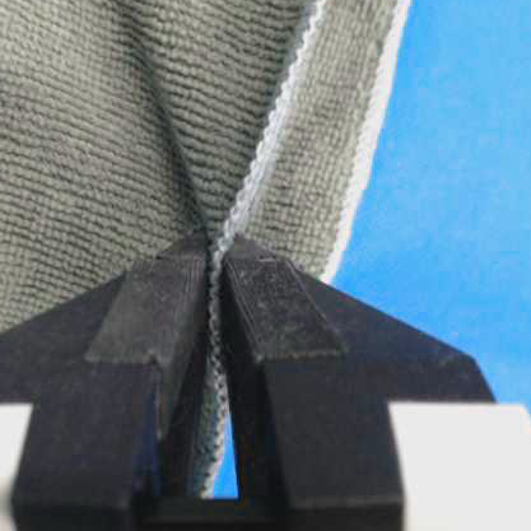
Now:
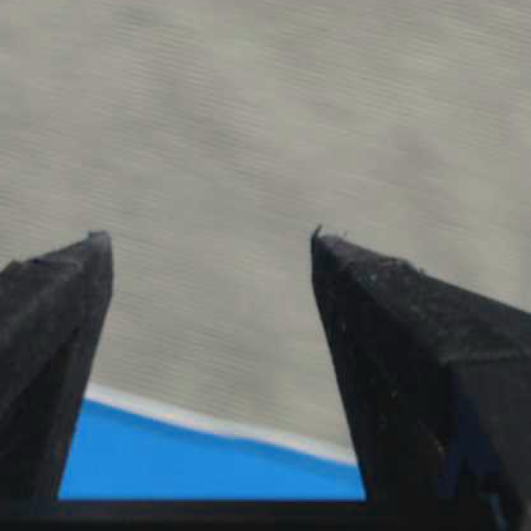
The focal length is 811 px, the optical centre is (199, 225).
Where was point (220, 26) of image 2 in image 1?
out of view
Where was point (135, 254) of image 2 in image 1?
out of view
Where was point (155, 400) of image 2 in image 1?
out of view
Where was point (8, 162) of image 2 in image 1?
out of view
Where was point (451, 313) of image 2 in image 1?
on the gripper
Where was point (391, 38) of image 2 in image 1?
out of view
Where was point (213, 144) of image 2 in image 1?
out of view
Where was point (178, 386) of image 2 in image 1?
out of view
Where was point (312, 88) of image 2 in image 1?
out of view
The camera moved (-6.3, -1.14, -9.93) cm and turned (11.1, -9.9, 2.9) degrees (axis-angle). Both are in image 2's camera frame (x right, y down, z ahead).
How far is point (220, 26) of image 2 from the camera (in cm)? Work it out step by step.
Match in image 1: out of view, so can't triangulate
Estimated depth ~ 27.0 cm
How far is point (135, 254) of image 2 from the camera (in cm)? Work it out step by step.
Match in image 1: out of view, so can't triangulate
Estimated depth ~ 26.4 cm
